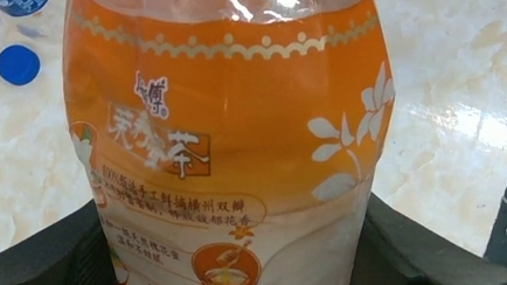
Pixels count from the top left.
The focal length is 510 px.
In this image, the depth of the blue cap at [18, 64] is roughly 38.5 centimeters.
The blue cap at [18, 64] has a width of 3.1 centimeters.
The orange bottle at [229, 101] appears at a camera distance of 7.1 centimeters.
